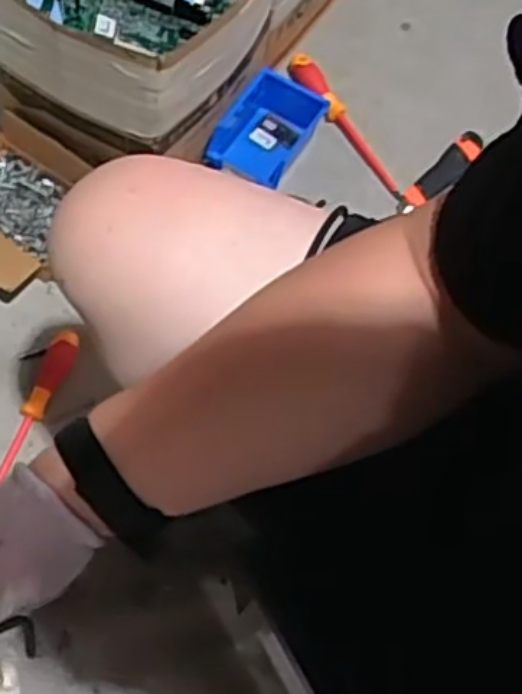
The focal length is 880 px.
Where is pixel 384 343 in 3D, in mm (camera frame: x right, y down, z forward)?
(59, -3, 445)

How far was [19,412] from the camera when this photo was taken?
97.7 centimetres

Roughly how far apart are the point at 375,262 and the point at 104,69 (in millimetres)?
532

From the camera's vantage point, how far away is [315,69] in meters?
1.195

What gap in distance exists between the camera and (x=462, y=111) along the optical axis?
3.944 ft

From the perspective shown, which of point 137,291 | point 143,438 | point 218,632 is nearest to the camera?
point 143,438

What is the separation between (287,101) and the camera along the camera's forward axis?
1.150 m

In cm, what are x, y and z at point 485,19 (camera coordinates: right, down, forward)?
(31.3, -46.7, 127.8)

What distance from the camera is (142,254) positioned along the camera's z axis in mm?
531

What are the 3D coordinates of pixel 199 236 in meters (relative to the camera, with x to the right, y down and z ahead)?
(-0.039, -0.069, 0.540)

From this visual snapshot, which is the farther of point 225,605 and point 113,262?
point 225,605

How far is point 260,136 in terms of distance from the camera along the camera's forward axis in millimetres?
1168

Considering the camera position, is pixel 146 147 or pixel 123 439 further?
pixel 146 147

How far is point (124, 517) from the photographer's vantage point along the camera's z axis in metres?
0.472

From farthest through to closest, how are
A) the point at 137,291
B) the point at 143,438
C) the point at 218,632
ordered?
the point at 218,632, the point at 137,291, the point at 143,438

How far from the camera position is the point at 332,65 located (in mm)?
1213

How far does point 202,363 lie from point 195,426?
0.033 m

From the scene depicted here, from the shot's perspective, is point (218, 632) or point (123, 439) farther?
point (218, 632)

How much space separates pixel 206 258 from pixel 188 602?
0.504m

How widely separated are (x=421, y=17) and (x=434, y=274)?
0.936m

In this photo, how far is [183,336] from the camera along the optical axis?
527 millimetres

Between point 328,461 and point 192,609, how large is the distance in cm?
51.0

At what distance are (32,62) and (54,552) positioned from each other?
650 millimetres
